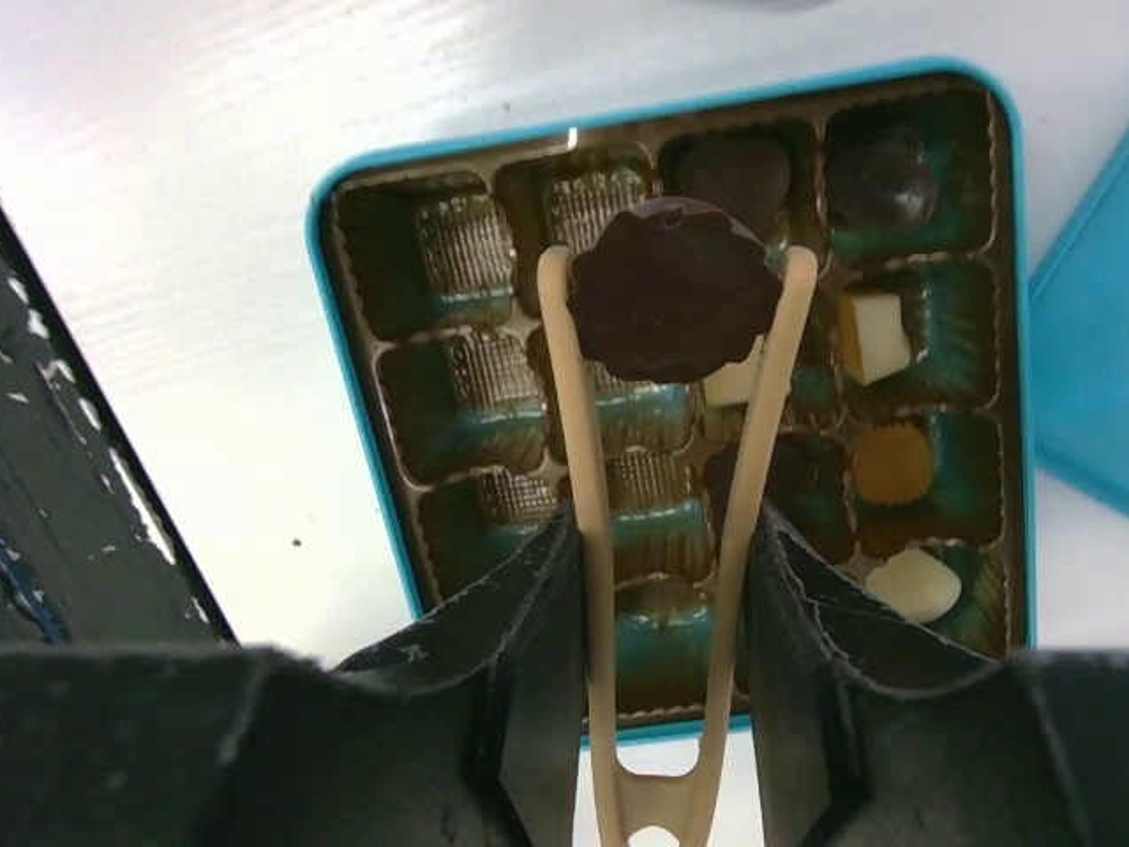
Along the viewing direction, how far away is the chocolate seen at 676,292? Approximately 10.4 cm.
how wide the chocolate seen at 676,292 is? About 2.8 cm.
